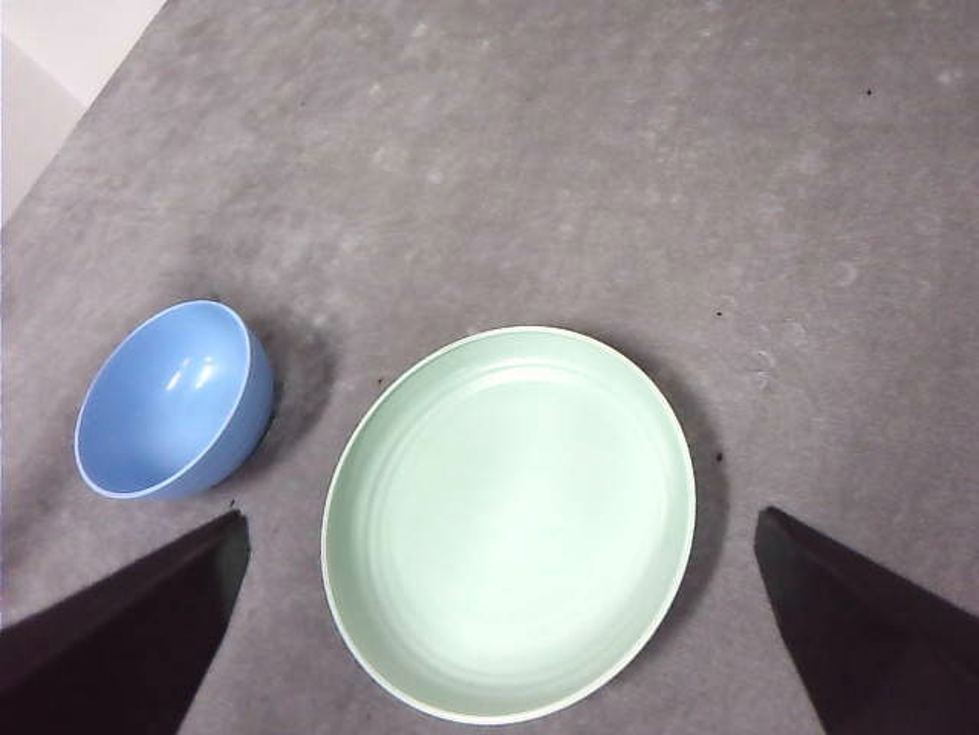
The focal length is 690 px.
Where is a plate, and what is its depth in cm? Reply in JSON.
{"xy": [508, 522], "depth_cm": 35.9}
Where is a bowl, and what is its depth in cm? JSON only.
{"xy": [173, 398], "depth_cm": 48.7}
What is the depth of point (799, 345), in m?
0.350
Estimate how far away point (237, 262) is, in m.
0.553
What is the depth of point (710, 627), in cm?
30.8
